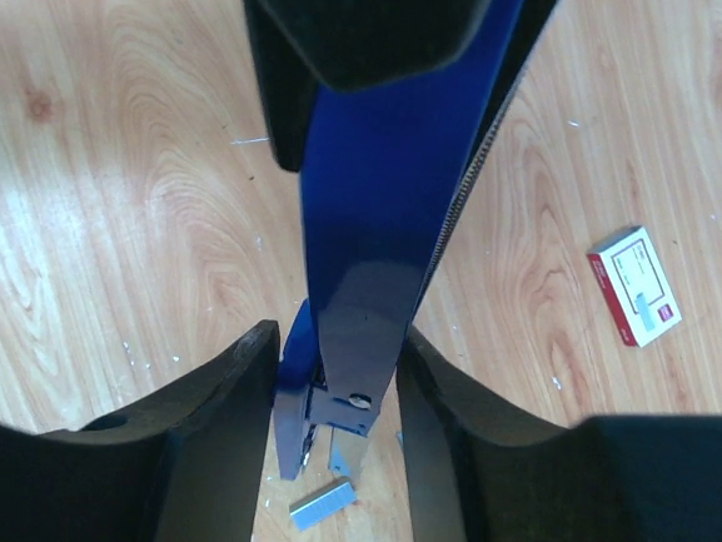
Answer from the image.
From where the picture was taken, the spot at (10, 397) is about 0.238 m away.
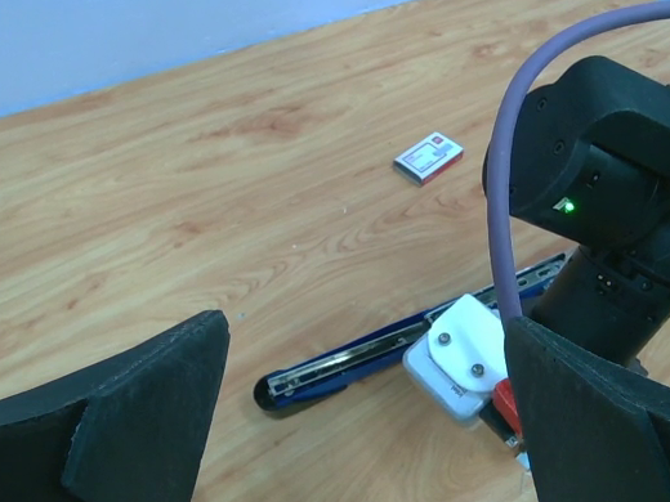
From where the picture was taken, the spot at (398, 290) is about 0.434 m away.
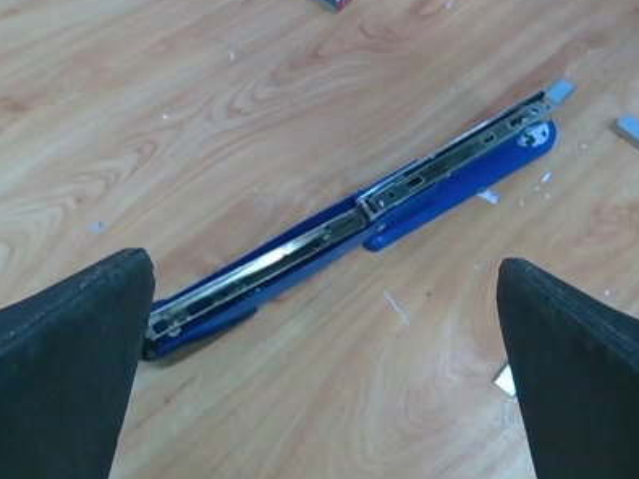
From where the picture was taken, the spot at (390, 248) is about 0.369 m away.
